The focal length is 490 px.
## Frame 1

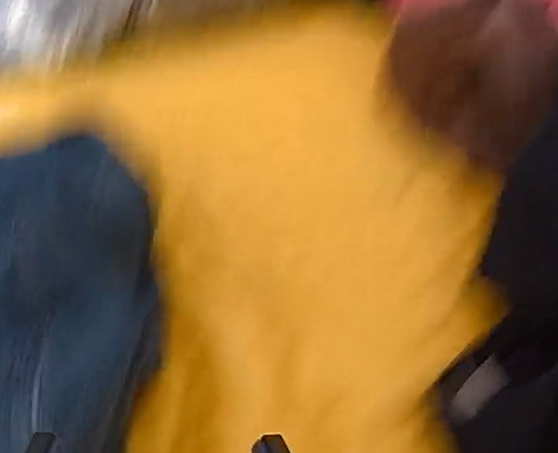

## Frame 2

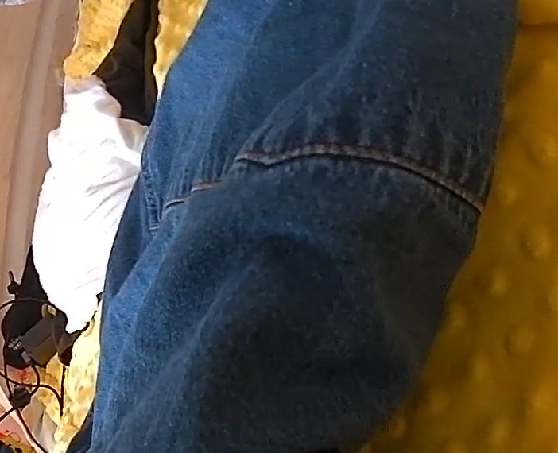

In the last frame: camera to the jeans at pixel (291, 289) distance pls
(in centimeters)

9.9

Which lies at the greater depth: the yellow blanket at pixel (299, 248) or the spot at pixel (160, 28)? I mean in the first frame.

spot at pixel (160, 28)

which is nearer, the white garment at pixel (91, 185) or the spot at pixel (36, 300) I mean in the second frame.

white garment at pixel (91, 185)

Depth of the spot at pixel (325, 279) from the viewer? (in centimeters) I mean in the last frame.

10.0

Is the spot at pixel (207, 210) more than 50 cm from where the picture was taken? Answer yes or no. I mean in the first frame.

no

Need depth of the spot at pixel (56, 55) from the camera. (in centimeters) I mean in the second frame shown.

104.9

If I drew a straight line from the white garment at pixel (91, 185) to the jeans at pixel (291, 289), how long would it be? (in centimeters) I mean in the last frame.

31.5

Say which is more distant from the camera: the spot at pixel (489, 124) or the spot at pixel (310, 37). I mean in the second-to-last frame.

spot at pixel (310, 37)

